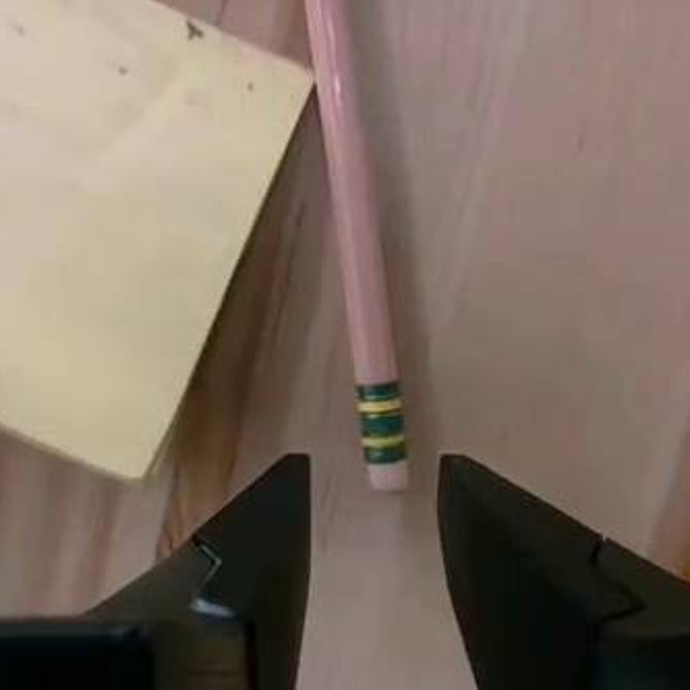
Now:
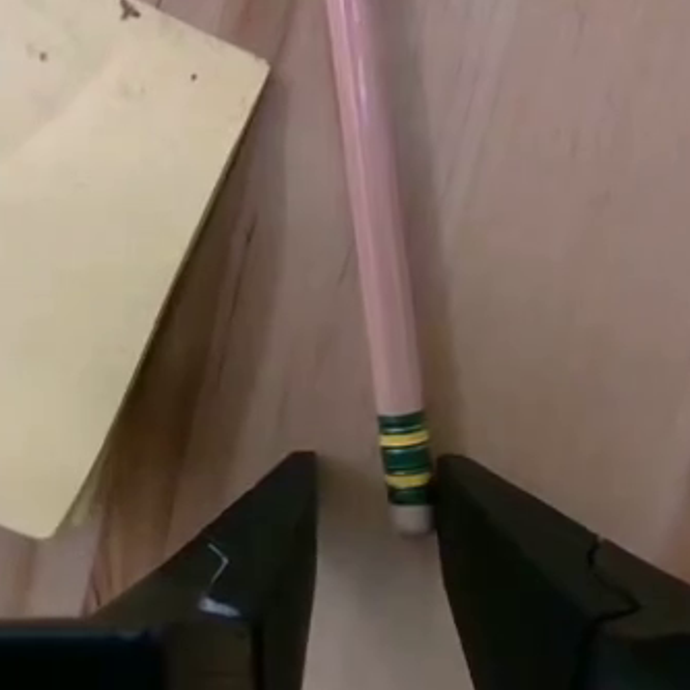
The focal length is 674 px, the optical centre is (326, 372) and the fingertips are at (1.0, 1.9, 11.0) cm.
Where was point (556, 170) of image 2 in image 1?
[565, 159]
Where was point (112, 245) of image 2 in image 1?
[185, 231]
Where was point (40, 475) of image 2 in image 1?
[127, 425]
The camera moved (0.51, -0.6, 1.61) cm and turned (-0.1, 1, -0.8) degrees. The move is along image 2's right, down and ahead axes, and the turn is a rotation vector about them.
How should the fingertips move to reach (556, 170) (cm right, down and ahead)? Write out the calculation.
Same point in image 1: (565, 159)
Lens distortion: small
With the camera's turn undone = (565, 159) rotated by (0.1, -1, 0.8) degrees = (555, 162)
Disparity in y = 162 - 170 = -8 px, too small to triangulate
Depth ~ 10.5 cm
Right of the camera = (x - centre x) * depth / focal length = (556 - 326) * 10.5 / 674 = 3.6 cm
Down from the camera = (y - centre y) * depth / focal length = (170 - 372) * 10.5 / 674 = -3.1 cm
From the fingertips = (right, down, depth) - fingertips = (3.6, -3.1, 10.5) - (1.0, 1.9, 11.0) = (2.6, -5.0, -0.5) cm
Would closing now pinch that exact spot? no
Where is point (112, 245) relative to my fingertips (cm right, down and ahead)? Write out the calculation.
Same point in image 1: (185, 231)
Lens distortion: small
With the camera's turn undone = (185, 231) rotated by (0.1, -1, 0.8) degrees = (175, 227)
Disparity in x = 175 - 112 = 63 px
Pixels from centre = 175 - 326 = -151 px
Depth = (focal length * move right - pixels from centre * move ahead) / disparity = (674 * 0.51 - (-151) * 1.61) / 63 = (343.74 - (-243.11)) / 63 = 586.85 / 63 = 9.3 cm
Right of the camera = (x - centre x) * depth / focal length = (112 - 326) * 9.3 / 674 = -3.0 cm
Down from the camera = (y - centre y) * depth / focal length = (245 - 372) * 9.3 / 674 = -1.8 cm
From the fingertips = (right, down, depth) - fingertips = (-3.0, -1.8, 9.3) - (1.0, 1.9, 11.0) = (-4.0, -3.7, -1.7) cm
Would closing now pinch that exact spot? no
